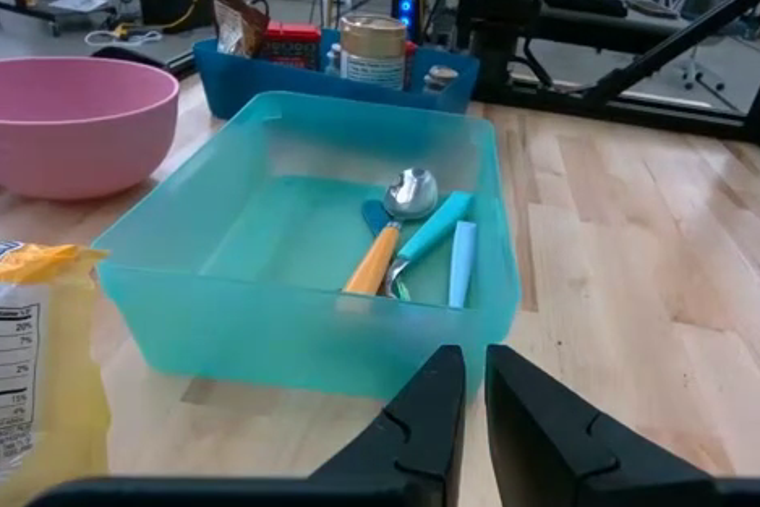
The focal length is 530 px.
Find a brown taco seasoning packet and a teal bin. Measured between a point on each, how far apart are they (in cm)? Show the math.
Brown taco seasoning packet: at (242, 23), depth: about 49.3 cm
Teal bin: at (239, 245), depth: about 35.3 cm
Offset in the image plane: about 22.3 cm
Depth offset = 49.3 - 35.3 = 14.0 cm
Distance = sqrt(offset in the image plane^2 + depth offset^2) = sqrt(22.3^2 + 14.0^2) = 26.3 cm
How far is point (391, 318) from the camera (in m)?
0.219
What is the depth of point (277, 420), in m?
0.241
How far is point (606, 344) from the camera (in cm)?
31.3
